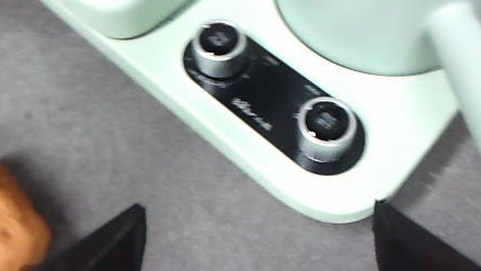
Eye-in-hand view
Suppose the planner flips the frame vertically. Which side, right or left, holds the knob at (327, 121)? right
Is the knob less or more of a hazard to an arm working on the left side of the view than to one on the right? less
